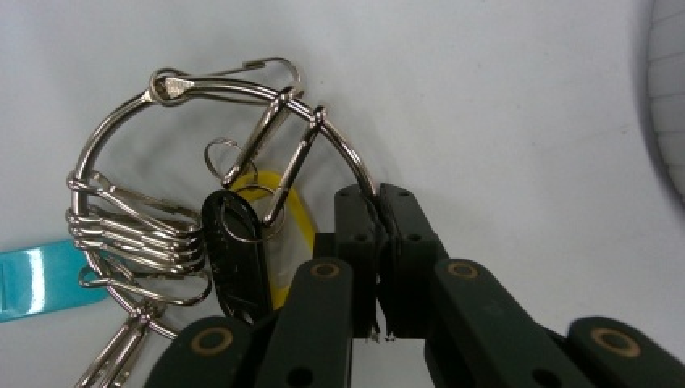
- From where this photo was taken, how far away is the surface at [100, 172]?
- Approx. 0.112 metres
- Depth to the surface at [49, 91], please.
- Approx. 0.109 metres
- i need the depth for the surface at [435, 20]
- Approx. 0.100 metres
